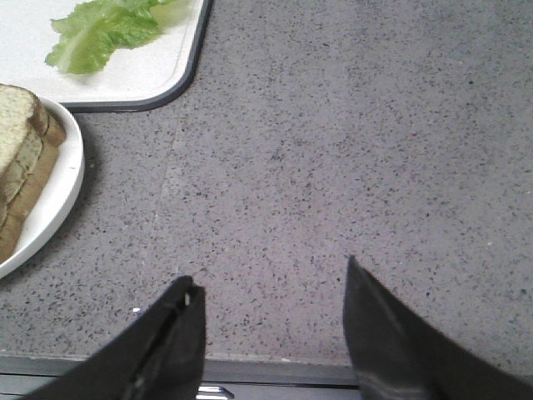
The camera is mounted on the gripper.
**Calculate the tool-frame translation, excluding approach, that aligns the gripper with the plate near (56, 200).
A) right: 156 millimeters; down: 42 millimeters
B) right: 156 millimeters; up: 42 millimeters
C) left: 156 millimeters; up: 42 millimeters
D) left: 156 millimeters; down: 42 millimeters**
D

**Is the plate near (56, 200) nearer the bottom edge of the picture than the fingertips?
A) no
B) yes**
A

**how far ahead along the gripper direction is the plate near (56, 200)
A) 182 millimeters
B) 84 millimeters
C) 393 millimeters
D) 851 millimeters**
A

